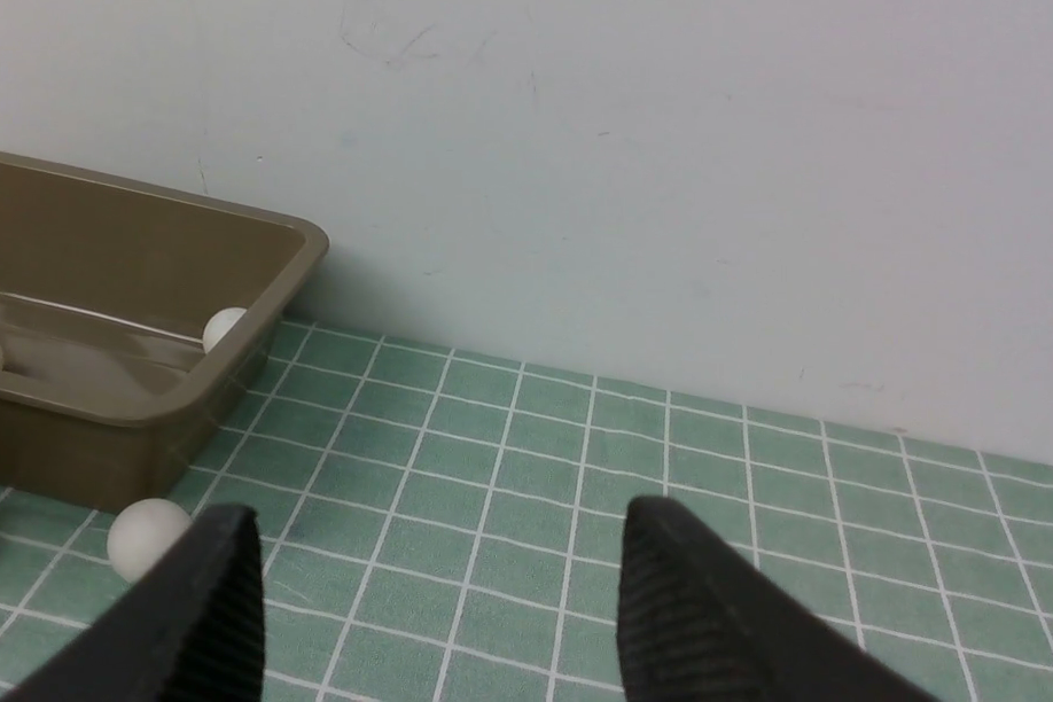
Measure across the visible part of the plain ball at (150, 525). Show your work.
Real span ≈ 3.8 cm
Opposite edges: (112, 564), (172, 503)
Apparent span = √((172 - 112)² + (564 - 503)²) = 86 px
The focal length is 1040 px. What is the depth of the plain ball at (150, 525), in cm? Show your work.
Depth = focal length × real span / apparent span = 1040 × 3.8 / 86 = 46.0 cm
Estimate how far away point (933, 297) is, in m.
0.616
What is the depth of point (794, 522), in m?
0.579
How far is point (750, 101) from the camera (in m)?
0.582
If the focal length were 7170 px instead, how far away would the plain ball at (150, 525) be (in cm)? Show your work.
Depth = focal length × real span / apparent span = 7170 × 3.8 / 86 = 316.8 cm
